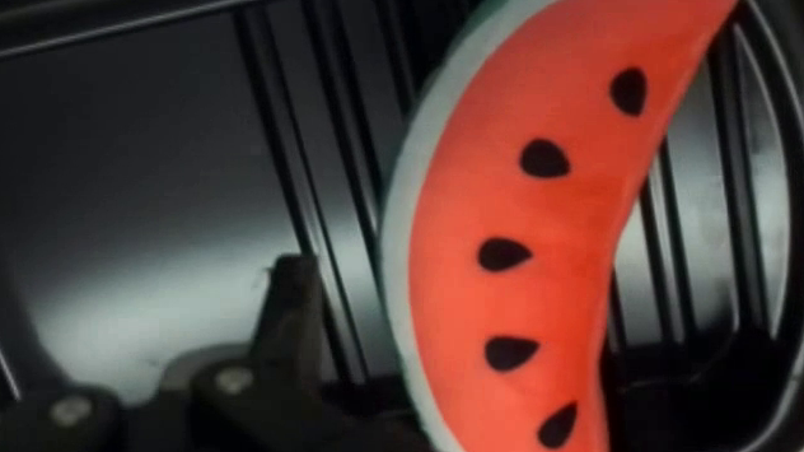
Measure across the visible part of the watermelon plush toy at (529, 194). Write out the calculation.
Actual span ≈ 4.7 cm
Endpoints: (399, 160), (626, 220)
Span in pixels = √((626 - 399)² + (220 - 160)²) = 235 px
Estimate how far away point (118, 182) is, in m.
0.25
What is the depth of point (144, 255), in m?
0.25
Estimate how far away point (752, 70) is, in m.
0.20
